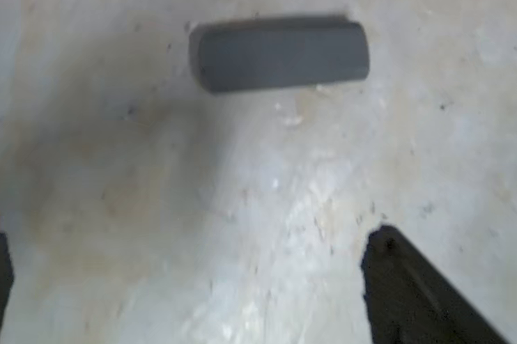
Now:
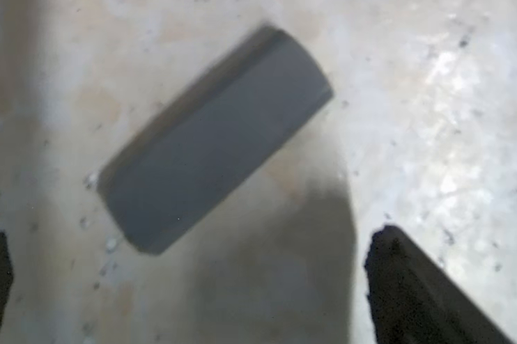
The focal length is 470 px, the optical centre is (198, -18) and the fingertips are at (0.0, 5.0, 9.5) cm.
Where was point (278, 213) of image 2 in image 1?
[287, 125]
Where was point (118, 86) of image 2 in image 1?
out of view
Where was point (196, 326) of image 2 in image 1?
[199, 156]
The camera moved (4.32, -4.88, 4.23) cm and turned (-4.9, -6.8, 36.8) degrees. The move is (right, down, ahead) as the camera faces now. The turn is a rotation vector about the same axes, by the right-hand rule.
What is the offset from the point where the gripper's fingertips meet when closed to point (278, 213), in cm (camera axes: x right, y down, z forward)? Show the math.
Same point in image 1: (287, 125)
Lens distortion: small
With the camera's turn undone = (287, 125) rotated by (4.9, 6.8, -36.8) degrees = (399, -11)
Disparity in y = -11 - 213 = -224 px
Pixels from centre = -11 - (-18) = 7 px
Depth = (focal length * move down - pixels from centre * move ahead) / disparity = (470 * (-4.88) - 7 * 4.23) / (-224) = (-2293.6 - 29.61) / (-224) = -2323.21 / (-224) = 10.4 cm
Right of the camera: about 1.8 cm
Down from the camera: about 4.8 cm
Offset = (right, down, depth) - fingertips = (1.8, 4.8, 10.4) - (0.0, 5.0, 9.5) = (1.8, -0.2, 0.9) cm
If I closed now, would that point be between the fingertips? maybe
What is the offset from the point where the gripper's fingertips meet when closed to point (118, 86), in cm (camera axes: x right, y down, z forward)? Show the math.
Same point in image 1: out of view, so can't triangulate
Depth: about 11.0 cm
Right of the camera = (x - centre x) * depth / focal length = (118 - 198) * 11.0 / 470 = -1.9 cm
Down from the camera = (y - centre y) * depth / focal length = (86 - (-18)) * 11.0 / 470 = 2.4 cm
Offset = (right, down, depth) - fingertips = (-1.9, 2.4, 11.0) - (0.0, 5.0, 9.5) = (-1.9, -2.6, 1.5) cm
If I closed now, would that point be between the fingertips? no
